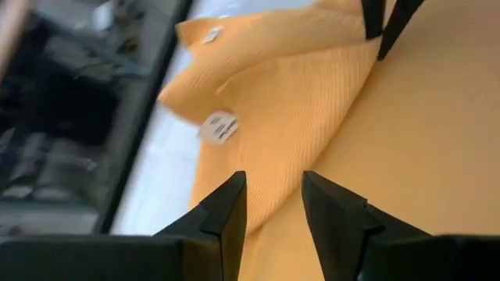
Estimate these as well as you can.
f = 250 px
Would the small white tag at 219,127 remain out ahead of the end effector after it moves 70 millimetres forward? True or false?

True

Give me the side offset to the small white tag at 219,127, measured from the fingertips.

0.044 metres to the left

